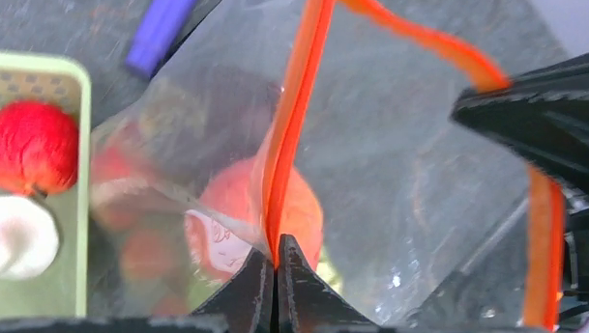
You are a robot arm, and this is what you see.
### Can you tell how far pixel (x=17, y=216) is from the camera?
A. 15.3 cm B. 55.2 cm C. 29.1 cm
C.

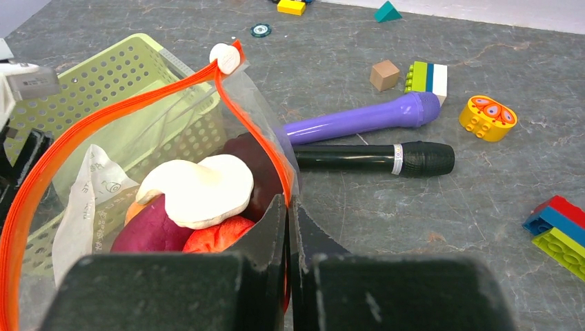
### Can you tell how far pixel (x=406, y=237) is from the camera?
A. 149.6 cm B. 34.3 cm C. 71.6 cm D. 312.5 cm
B.

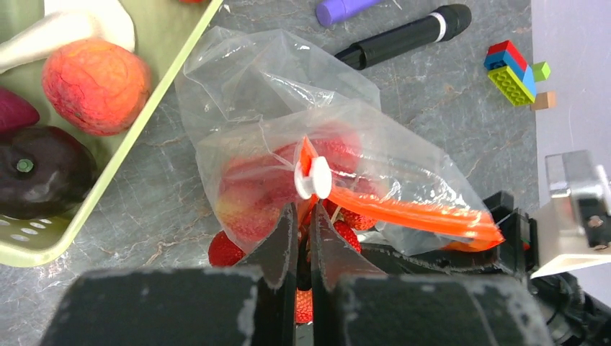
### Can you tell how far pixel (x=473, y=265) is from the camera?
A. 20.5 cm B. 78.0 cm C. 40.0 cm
A.

